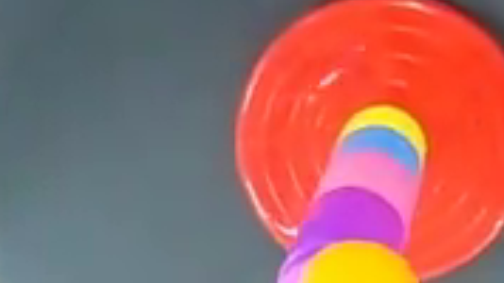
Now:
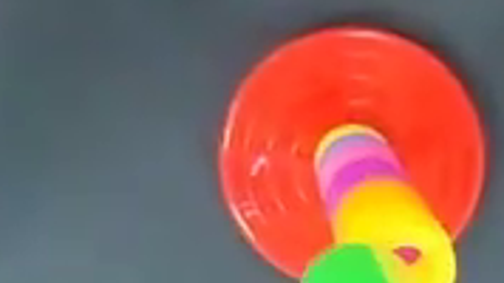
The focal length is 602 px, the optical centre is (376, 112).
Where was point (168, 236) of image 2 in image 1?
[185, 212]
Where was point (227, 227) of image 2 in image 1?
[243, 206]
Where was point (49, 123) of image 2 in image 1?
[64, 91]
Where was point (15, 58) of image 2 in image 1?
[29, 23]
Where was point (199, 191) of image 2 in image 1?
[217, 166]
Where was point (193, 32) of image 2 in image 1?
out of view
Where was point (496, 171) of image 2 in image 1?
out of view
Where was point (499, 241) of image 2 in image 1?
out of view
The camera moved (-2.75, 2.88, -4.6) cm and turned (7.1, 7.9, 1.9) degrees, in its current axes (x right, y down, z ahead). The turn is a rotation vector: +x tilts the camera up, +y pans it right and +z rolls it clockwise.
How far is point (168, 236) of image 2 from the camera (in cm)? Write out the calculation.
Match in image 1: (185, 212)
Lens distortion: too large to triangulate
Depth by eye ≈ 38.3 cm
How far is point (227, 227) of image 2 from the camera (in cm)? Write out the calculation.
Match in image 1: (243, 206)
Lens distortion: too large to triangulate
Depth by eye ≈ 38.7 cm
